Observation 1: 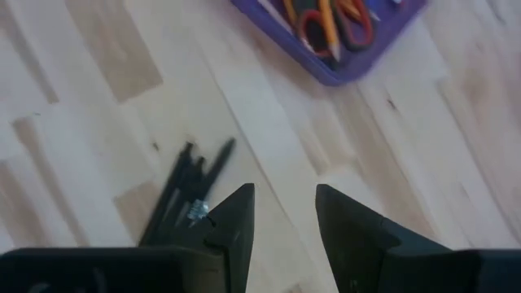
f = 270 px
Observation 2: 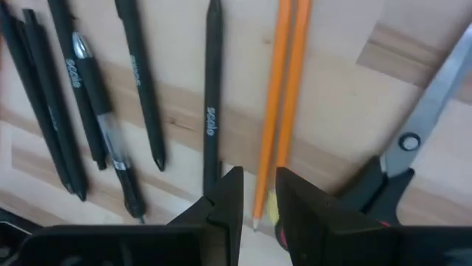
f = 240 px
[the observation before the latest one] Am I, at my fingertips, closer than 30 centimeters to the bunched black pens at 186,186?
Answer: Yes
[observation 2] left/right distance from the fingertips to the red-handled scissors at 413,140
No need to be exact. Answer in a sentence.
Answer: I'd say 9 centimeters right.
